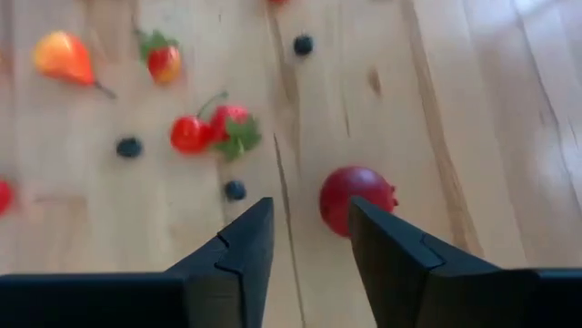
Q1. What's the camera depth reading for the round dark-red fruit?
A1. 18.0 cm

Q2. Estimate the camera's range to the point at (531,117).
A2. 23.7 cm

Q3. Roughly how far is the point at (498,253) from the point at (169,66) in the actual scene?
A3. 27.4 cm

